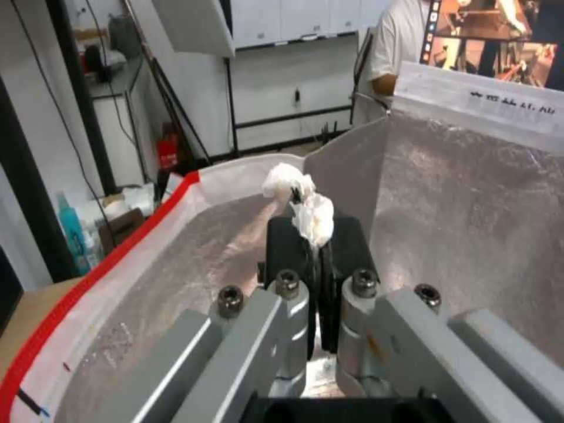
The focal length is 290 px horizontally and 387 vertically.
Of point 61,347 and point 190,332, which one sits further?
point 61,347

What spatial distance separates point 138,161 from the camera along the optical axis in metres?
1.617

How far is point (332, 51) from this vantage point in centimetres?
281.4

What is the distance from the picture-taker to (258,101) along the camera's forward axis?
9.118 feet

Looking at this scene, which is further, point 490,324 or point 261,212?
point 261,212

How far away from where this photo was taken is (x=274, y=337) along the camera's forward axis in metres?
0.079

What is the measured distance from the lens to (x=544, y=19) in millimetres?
944

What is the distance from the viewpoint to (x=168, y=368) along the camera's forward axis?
2.63 inches

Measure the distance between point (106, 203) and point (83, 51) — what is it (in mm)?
964

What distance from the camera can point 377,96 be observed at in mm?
1779

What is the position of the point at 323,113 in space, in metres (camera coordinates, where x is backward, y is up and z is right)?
(-3.041, 0.789, 0.446)

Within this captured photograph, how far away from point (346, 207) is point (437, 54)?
105.8cm

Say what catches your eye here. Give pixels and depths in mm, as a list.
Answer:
- crumpled white scrap (306, 206): 118 mm

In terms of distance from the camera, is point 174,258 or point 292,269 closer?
point 292,269

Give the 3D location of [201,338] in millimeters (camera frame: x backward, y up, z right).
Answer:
(-75, -25, -21)

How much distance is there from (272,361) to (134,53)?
243.1cm

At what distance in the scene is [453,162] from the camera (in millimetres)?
275

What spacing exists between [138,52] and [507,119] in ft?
7.964
